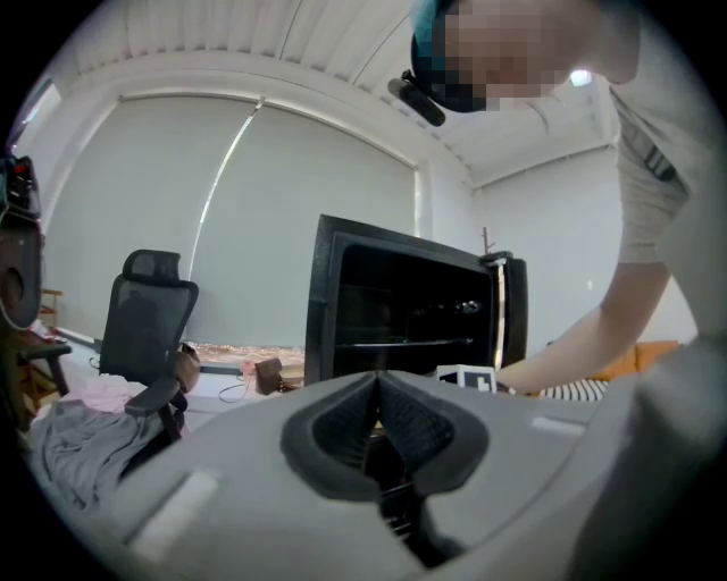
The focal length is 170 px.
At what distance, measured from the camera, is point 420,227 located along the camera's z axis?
159.9cm

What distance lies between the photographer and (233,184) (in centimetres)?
82.8

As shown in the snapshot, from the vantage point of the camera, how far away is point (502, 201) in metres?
1.724

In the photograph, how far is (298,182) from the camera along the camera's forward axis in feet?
3.464

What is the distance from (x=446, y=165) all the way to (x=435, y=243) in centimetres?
217.8

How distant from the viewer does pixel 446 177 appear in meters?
1.700

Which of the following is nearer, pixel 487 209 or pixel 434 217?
pixel 434 217

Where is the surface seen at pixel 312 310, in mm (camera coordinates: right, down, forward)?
(-65, 25, 189)

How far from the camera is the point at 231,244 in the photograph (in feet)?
2.763

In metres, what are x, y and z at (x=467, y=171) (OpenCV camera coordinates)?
(1.312, -1.570, 1.845)

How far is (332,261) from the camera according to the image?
0.201 meters

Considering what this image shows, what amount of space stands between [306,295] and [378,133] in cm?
163.3

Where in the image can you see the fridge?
(398, 305)

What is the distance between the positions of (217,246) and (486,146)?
2.762m

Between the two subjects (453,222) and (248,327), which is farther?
(453,222)

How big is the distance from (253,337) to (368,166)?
1.653m

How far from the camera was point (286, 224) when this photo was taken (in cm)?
102.0

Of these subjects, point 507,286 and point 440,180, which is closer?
point 507,286
